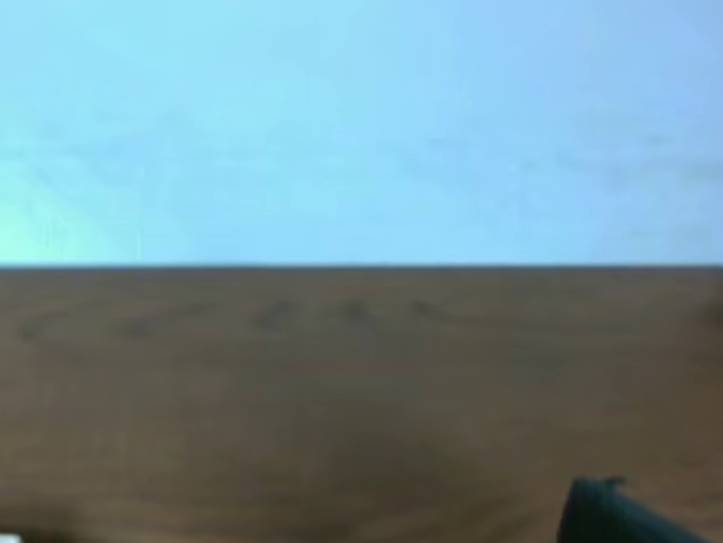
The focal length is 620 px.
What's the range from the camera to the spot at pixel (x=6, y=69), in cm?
51.6 centimeters.
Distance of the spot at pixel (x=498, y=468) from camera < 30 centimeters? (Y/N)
N.
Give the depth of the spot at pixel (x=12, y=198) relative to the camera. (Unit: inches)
23.2 inches.
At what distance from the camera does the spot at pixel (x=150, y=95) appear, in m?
0.557 meters.
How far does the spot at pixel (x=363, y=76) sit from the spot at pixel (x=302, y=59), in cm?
6.0 centimeters.
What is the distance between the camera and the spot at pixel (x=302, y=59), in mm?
565 millimeters.
